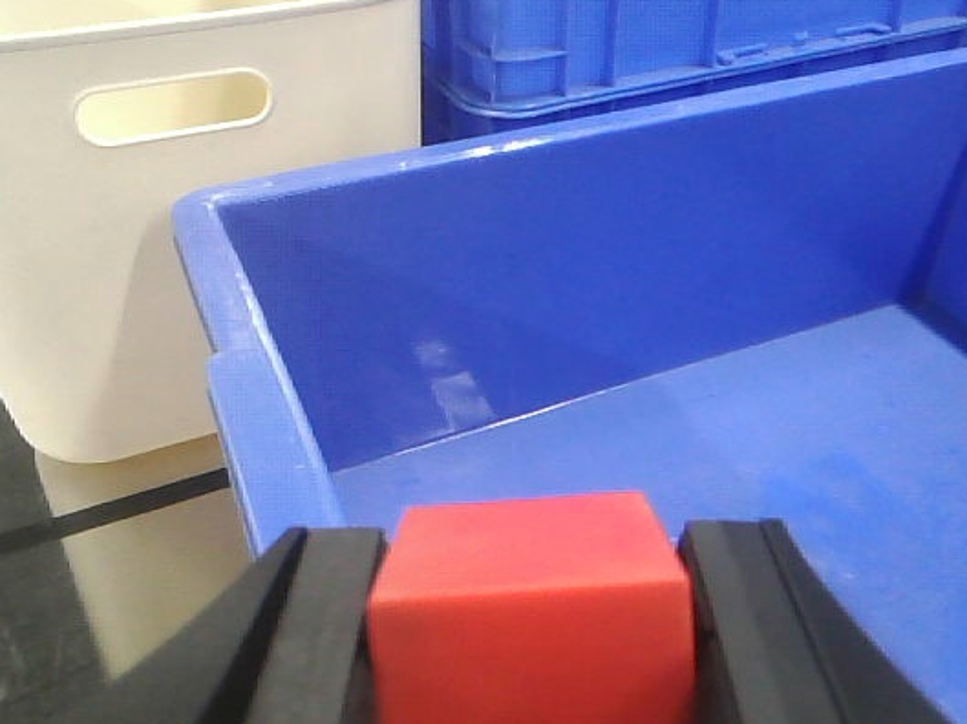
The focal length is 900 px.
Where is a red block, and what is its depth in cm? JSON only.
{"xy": [532, 624], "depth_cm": 9.1}
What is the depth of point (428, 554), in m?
0.101
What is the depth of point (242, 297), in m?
0.325
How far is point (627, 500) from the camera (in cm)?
11.7
